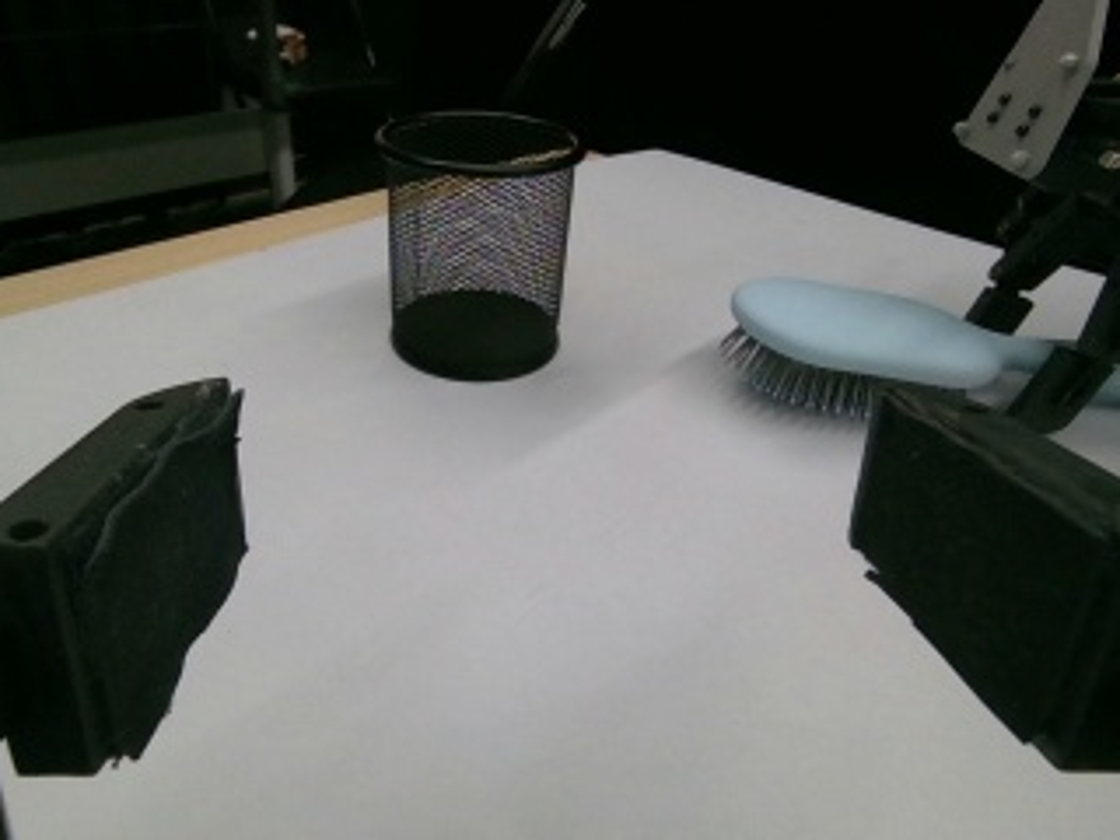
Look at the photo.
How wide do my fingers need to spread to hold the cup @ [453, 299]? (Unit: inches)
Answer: Approx. 3.0 inches.
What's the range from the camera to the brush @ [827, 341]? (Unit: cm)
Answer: Approx. 32.5 centimeters.
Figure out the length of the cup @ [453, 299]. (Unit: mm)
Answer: Approx. 126 millimeters.
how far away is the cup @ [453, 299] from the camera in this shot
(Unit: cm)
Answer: Approx. 32.7 centimeters.
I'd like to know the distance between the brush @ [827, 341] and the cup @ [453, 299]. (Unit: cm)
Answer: Approx. 16.2 centimeters.
